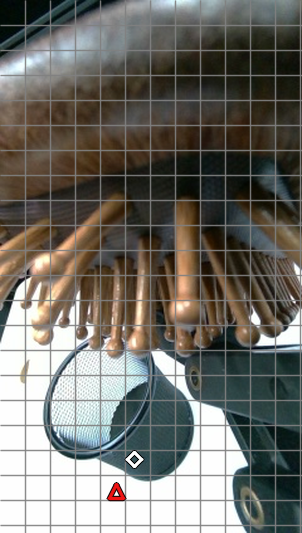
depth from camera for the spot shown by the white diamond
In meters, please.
~0.195 m

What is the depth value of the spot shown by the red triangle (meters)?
~0.231 m

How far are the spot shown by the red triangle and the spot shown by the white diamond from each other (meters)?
~0.067 m

